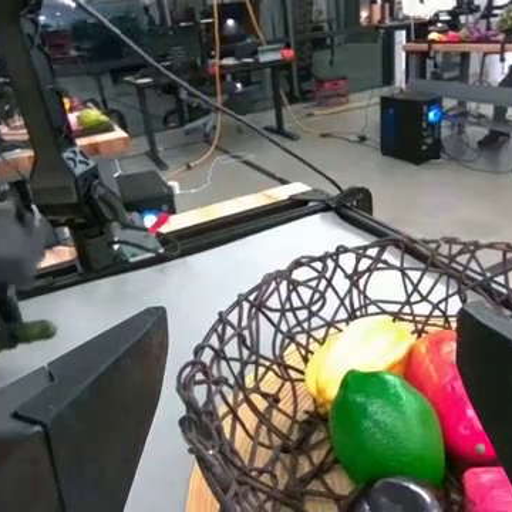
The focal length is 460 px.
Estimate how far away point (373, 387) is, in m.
0.287
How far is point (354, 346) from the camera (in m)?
0.351
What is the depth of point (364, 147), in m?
4.002
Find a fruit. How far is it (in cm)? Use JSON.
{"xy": [383, 421], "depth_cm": 27.3}
